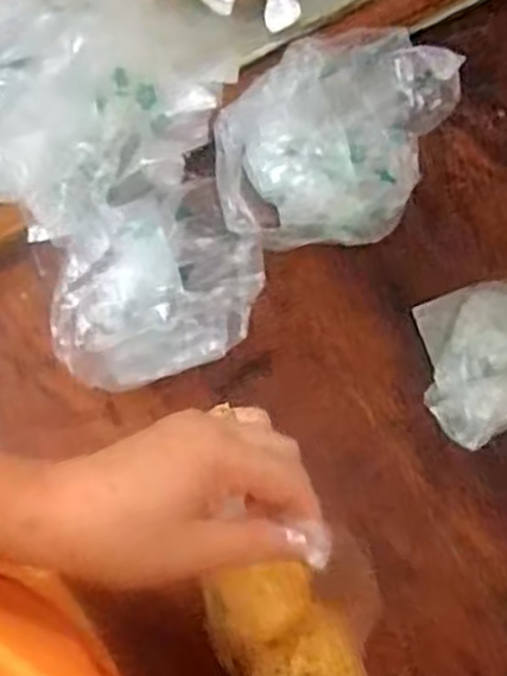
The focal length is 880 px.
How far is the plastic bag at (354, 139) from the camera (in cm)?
69.4
